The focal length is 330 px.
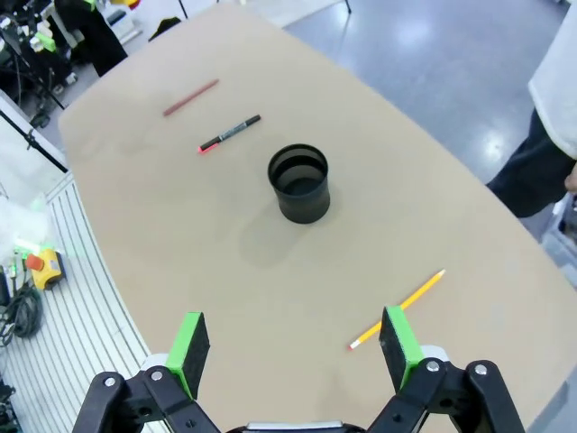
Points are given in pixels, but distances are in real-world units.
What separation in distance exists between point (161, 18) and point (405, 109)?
226.6 cm

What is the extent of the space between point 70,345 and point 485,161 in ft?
6.215

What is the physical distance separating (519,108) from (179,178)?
6.657ft

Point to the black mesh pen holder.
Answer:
(299, 183)

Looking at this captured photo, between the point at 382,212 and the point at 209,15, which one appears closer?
the point at 382,212

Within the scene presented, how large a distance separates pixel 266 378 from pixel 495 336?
344mm

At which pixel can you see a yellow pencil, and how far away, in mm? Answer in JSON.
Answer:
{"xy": [422, 290], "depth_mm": 440}

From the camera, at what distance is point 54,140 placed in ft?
6.694

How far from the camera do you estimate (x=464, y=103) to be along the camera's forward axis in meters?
1.660

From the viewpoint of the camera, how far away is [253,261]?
1.641ft

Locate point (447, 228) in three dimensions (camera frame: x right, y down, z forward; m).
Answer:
(0.248, 0.007, 0.473)

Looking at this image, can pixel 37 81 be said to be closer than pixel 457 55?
No

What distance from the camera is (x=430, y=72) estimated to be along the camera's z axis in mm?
1777

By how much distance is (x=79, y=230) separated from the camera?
73.2 centimetres

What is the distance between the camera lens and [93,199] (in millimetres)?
593

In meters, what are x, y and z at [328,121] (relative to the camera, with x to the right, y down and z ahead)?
(0.072, -0.187, 0.577)

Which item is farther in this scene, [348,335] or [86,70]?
[86,70]

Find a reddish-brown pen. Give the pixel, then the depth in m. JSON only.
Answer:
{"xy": [190, 96], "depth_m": 0.650}

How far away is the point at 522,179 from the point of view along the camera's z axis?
0.795 meters

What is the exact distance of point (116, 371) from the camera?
59.2 centimetres
